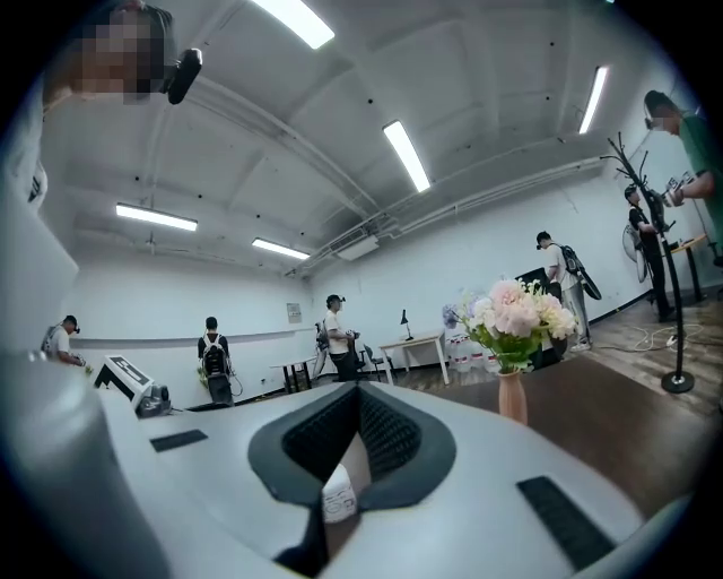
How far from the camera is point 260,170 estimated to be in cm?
187.7

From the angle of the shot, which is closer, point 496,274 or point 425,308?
point 496,274

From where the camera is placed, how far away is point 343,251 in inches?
138.57

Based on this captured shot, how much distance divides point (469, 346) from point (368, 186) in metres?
3.189

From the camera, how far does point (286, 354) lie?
3.791 meters

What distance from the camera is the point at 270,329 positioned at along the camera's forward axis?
3631 mm

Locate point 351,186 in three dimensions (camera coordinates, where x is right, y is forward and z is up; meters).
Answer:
(-0.174, 2.665, 1.906)

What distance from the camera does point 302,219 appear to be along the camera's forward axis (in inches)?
120.69

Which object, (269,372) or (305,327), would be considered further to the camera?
(305,327)

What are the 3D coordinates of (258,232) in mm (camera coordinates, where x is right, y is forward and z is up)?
(-2018, 2920, 1237)

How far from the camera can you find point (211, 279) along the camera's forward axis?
2795 mm

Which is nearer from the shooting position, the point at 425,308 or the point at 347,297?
the point at 425,308

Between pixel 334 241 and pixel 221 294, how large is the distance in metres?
2.566

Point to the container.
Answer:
(337, 494)

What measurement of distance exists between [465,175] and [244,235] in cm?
443.3

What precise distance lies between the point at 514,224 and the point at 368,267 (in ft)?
10.104

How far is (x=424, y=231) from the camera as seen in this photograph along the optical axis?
10.726 ft

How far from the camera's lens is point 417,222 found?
2828mm
